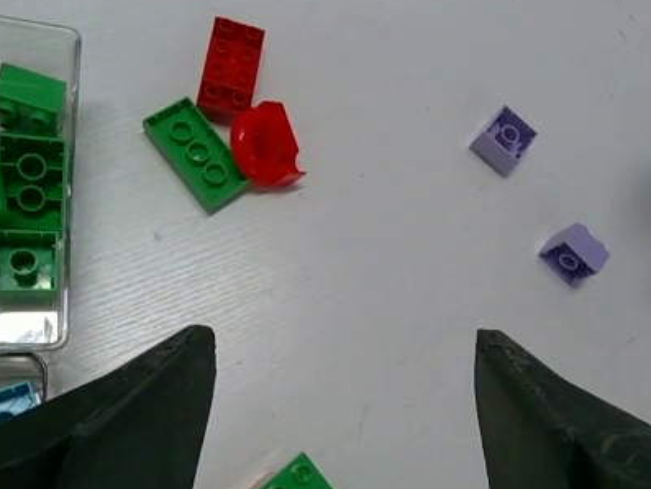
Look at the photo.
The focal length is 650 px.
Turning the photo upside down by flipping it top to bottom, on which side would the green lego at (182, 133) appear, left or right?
Left
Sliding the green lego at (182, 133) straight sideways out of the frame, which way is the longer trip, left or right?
Right
